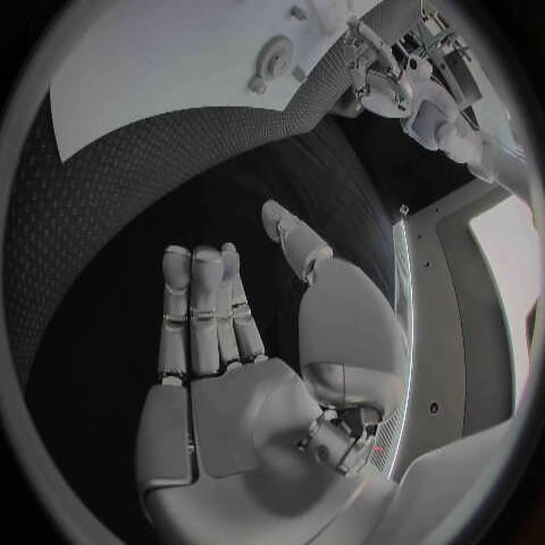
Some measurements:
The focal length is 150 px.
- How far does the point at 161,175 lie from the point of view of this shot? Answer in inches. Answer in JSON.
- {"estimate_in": 6.6}
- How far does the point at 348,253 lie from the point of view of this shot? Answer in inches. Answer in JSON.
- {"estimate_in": 46.5}
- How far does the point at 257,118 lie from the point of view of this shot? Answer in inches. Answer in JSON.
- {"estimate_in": 9.8}
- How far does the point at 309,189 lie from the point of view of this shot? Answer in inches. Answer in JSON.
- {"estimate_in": 41.5}
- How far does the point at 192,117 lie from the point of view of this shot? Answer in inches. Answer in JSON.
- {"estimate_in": 5.4}
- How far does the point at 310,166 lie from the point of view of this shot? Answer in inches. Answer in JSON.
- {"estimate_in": 45.1}
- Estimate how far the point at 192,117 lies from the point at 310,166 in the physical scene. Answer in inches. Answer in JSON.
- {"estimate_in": 48.9}
